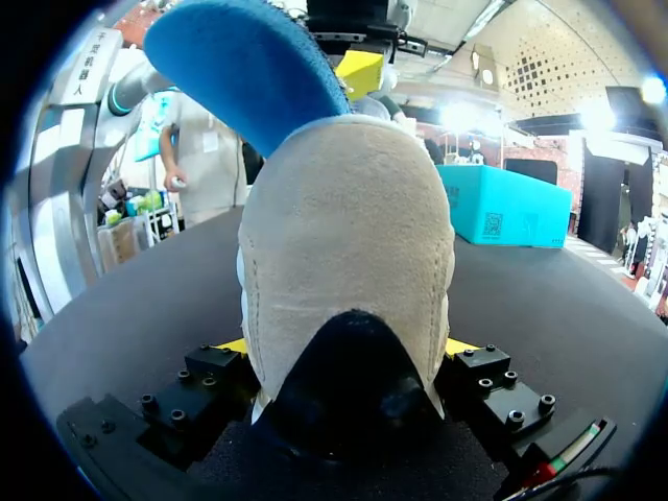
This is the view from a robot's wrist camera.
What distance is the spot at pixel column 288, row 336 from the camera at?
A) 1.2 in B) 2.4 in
B) 2.4 in
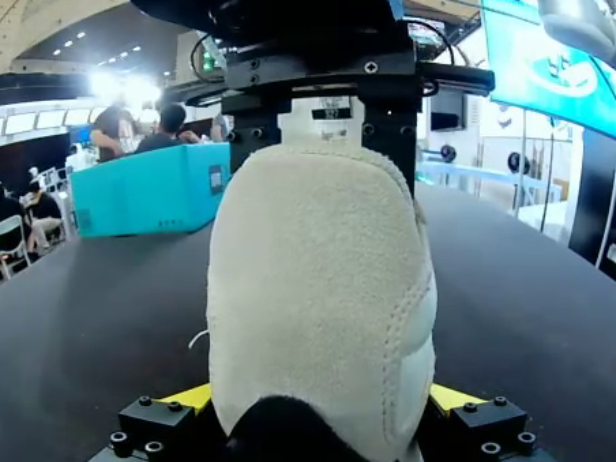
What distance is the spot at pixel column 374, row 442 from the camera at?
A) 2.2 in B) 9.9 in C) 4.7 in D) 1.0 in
A) 2.2 in
